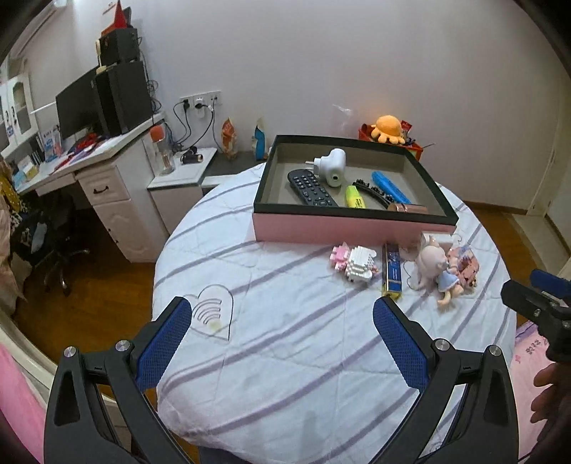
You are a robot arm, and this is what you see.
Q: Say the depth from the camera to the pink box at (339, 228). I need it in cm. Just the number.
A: 26.3
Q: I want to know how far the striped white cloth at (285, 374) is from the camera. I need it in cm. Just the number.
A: 17.0
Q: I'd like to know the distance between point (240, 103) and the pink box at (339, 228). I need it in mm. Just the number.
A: 1085
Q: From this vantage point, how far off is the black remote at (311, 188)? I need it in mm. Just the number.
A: 335
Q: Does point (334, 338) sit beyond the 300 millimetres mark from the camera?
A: nope
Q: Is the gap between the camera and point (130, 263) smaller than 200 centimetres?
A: yep
